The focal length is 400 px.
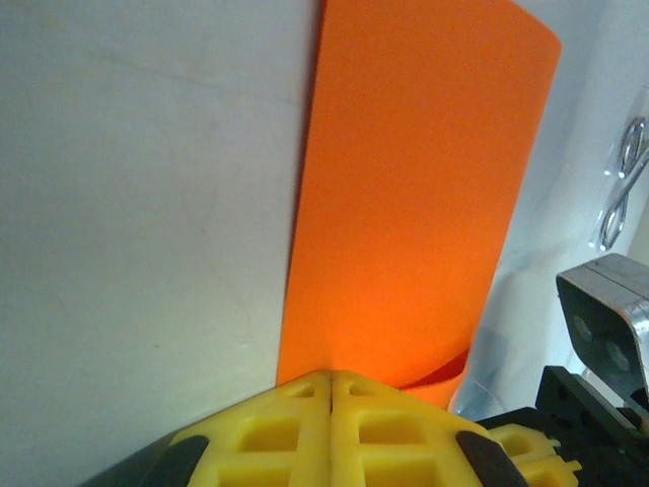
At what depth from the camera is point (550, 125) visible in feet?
0.506

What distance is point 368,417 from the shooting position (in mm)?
71

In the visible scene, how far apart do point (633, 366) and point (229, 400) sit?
0.130m

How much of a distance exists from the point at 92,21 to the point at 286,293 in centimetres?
5.1

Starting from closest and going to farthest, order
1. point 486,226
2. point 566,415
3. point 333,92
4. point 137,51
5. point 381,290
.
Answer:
point 137,51, point 333,92, point 381,290, point 486,226, point 566,415

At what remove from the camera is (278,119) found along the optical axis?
0.063 meters

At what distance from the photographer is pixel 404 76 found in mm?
79

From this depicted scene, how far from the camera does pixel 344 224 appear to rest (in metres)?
0.079

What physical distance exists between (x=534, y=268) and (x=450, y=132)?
0.135 metres

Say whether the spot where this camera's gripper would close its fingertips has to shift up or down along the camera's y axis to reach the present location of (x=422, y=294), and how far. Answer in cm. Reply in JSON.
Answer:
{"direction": "up", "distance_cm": 2.0}

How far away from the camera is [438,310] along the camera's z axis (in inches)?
4.77

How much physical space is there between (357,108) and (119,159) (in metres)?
0.043

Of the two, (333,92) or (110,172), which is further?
(333,92)

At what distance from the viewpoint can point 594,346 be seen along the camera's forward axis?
0.146 meters

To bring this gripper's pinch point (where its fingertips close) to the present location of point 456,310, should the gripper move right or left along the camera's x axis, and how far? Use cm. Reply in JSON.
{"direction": "right", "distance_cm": 4.2}

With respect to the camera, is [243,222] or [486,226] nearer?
[243,222]

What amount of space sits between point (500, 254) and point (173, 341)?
0.132 metres

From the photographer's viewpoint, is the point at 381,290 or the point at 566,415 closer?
the point at 381,290

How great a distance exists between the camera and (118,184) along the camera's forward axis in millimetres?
49

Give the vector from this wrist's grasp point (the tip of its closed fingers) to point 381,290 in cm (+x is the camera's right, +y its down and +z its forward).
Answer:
(1.2, -2.3, 0.2)

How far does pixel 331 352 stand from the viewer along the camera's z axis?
9.0 cm

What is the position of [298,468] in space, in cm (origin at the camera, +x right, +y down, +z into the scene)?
(-0.4, 3.2, 5.6)

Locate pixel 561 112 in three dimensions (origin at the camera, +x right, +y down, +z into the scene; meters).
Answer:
(0.095, -0.053, 0.160)

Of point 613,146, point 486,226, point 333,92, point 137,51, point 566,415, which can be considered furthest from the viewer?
point 613,146

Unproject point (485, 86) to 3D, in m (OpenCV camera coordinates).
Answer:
(0.041, -0.040, 0.101)

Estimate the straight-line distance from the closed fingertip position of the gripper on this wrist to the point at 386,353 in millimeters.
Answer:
21

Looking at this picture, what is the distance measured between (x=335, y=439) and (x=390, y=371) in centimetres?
5.3
